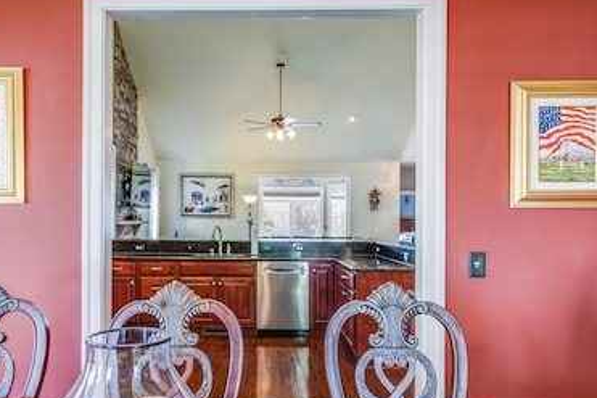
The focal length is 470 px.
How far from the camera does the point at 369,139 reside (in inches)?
298

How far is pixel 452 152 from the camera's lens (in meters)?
2.12

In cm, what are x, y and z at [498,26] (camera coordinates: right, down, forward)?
(86, -75, 213)

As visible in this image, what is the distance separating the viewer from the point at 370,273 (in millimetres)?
4253

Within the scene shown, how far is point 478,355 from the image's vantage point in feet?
6.95

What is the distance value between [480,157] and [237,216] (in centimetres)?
624

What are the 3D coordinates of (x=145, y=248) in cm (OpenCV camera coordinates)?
(-181, 59, 544)

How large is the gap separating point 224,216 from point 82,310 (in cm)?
604

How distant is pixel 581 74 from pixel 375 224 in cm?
614

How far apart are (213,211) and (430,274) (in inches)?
246

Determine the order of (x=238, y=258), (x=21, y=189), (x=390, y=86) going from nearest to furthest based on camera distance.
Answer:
(x=21, y=189) → (x=238, y=258) → (x=390, y=86)

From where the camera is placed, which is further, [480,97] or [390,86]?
[390,86]

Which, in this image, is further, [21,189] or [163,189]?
[163,189]

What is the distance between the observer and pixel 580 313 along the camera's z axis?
2.14 metres

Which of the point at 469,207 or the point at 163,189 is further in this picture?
the point at 163,189

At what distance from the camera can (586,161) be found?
83.9 inches

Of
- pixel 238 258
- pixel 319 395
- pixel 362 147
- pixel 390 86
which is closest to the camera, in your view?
pixel 319 395

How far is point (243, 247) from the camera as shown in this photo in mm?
5896

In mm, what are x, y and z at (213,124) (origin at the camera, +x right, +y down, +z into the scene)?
(-1284, -1101, 6958)

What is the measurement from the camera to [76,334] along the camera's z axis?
202 cm

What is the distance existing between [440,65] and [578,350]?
53.9 inches

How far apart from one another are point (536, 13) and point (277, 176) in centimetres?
607

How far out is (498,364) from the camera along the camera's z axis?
2.12m
